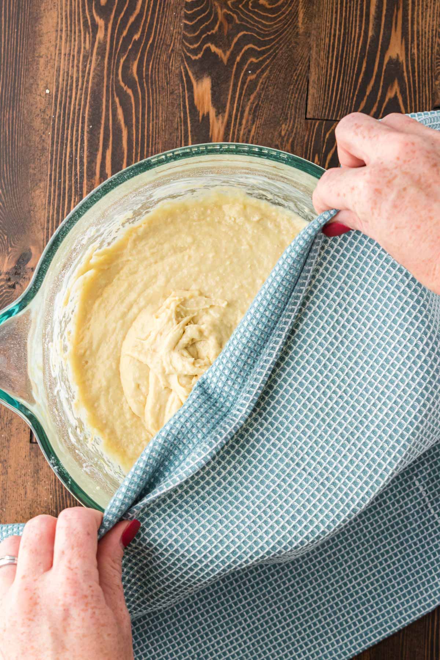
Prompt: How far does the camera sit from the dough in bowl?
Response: ~414 millimetres

